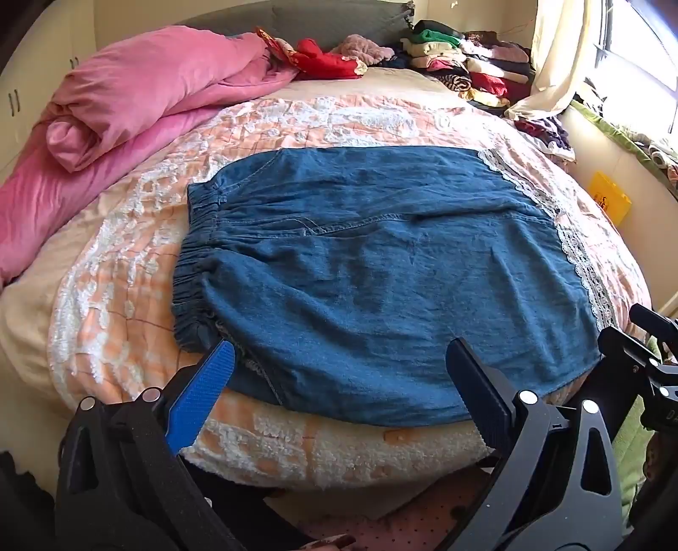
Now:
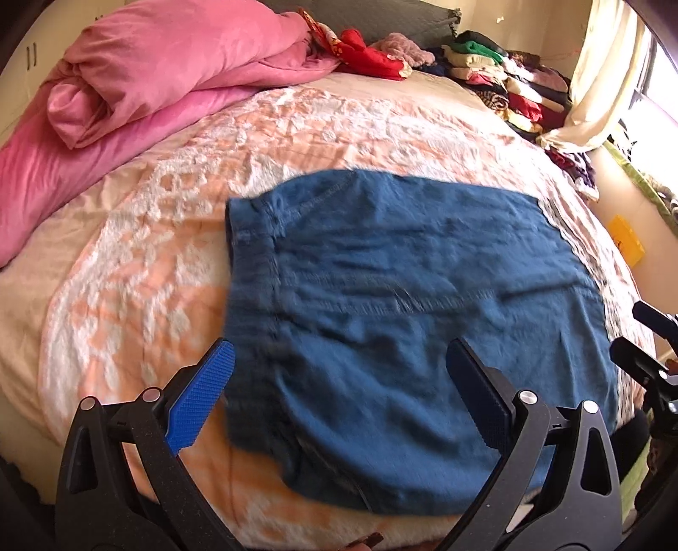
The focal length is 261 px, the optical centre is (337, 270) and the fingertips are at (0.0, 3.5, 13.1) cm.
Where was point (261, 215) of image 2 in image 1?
[210, 191]
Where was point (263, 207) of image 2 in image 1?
[212, 186]
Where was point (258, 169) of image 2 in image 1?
[215, 165]
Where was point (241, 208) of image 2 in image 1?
[196, 189]
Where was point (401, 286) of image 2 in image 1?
[309, 219]
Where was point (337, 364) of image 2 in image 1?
[246, 267]
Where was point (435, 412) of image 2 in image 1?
[339, 311]
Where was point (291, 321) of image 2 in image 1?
[219, 247]
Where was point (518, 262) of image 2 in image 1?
[433, 193]
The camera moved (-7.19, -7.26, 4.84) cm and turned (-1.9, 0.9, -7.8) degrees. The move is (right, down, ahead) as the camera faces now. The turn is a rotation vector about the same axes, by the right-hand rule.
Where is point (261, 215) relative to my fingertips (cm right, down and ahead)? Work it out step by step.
In image 1: (210, 191)
Lens distortion: too large to triangulate
Depth by eye: about 21.3 cm
Right of the camera: about -6.5 cm
Down from the camera: about -4.7 cm
Offset = (right, down, depth) - fingertips = (-6.5, -4.7, 21.3) - (0.0, 3.5, 13.1) = (-6.5, -8.2, 8.2) cm
Between the fingers? no
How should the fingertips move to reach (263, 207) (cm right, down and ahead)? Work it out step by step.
In image 1: (212, 186)
Lens distortion: too large to triangulate
Depth by eye: about 21.6 cm
Right of the camera: about -6.4 cm
Down from the camera: about -5.5 cm
Offset = (right, down, depth) - fingertips = (-6.4, -5.5, 21.6) - (0.0, 3.5, 13.1) = (-6.4, -9.0, 8.5) cm
Between the fingers? no
